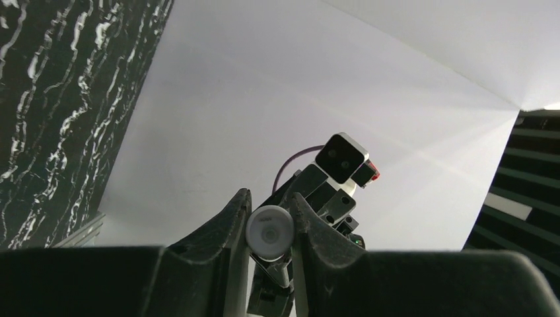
Prompt: For this image, is the point at <375, 212> less than 40 centimeters away from the camera?
Response: nope

Prompt: what is distance between the point at <57, 97> and the point at <519, 89>
[centimeters] Number only.
Response: 101.0

Prompt: distance from the point at <466, 154> to the point at <375, 212>, in centimeters? Number only.
Response: 31.0

Prompt: Check which of the point at <519, 89> and the point at <57, 97> is farther from the camera.
Response: point at <519, 89>

Prompt: Estimate the camera's range to the point at <393, 98>. [centimeters] Number only.
Response: 77.6

Prompt: Can you tell how far the point at <76, 231> is from the camera, in centimeters? Number only.
Response: 61.5

